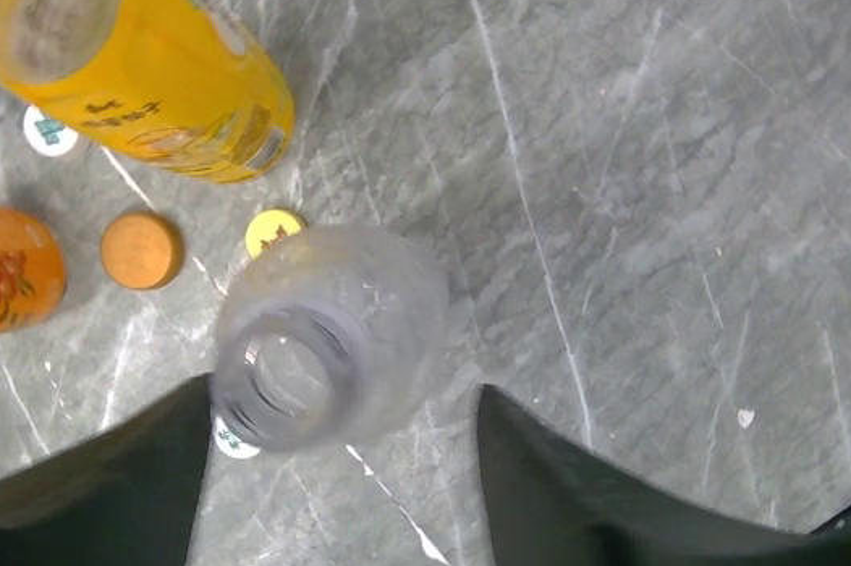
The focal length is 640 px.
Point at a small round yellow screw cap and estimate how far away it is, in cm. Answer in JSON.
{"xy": [270, 225], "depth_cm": 31.2}
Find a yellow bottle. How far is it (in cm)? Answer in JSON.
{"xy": [70, 13], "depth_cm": 13.9}
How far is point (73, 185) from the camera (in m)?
0.325
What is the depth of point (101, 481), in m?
0.086
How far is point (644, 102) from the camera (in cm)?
30.7
